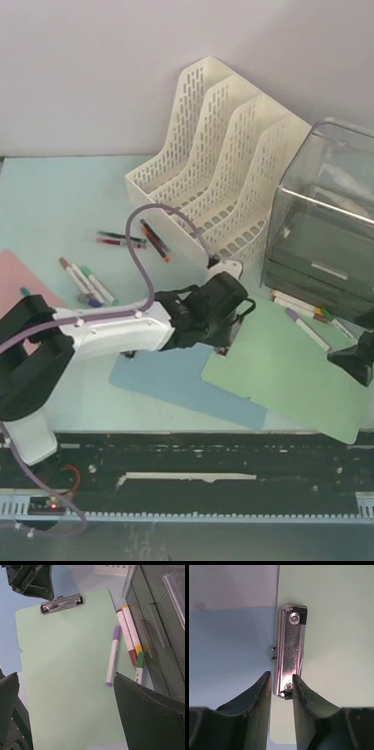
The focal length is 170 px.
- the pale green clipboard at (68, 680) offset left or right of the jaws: Right: 0.4 centimetres.
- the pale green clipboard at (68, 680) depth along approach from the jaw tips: 9.0 centimetres.
